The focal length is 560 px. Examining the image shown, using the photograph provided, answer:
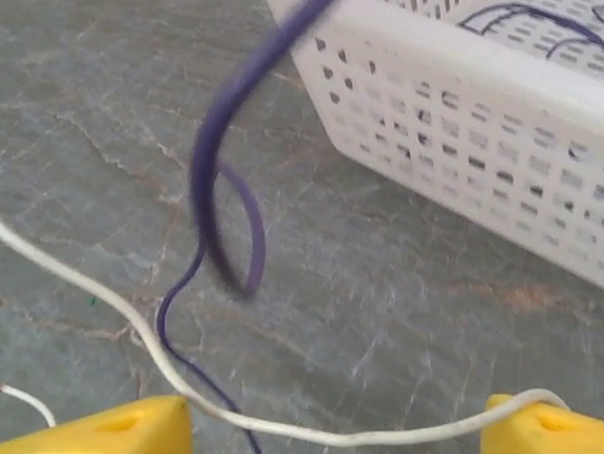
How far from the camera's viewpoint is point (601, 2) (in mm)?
330

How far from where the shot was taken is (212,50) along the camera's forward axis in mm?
332

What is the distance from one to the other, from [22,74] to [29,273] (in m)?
0.150

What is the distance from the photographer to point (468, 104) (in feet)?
0.532

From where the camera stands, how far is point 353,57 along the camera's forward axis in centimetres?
18.4

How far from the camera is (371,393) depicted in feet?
0.623

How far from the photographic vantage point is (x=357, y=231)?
0.236 m

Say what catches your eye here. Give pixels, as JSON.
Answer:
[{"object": "purple cable", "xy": [205, 162]}, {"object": "white cable", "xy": [346, 440]}]

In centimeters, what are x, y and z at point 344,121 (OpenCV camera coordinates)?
(1.8, -4.4, 22.8)

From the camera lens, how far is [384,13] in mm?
147

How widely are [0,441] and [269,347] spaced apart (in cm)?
9.3

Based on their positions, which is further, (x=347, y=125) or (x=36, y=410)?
(x=347, y=125)

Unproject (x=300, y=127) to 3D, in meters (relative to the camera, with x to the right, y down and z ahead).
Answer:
(0.000, -0.050, 0.281)

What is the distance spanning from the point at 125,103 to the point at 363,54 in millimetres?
170

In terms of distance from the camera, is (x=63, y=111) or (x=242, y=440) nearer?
(x=242, y=440)

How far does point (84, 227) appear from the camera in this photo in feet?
0.814

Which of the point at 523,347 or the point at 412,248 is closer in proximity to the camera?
the point at 523,347

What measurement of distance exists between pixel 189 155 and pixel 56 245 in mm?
72
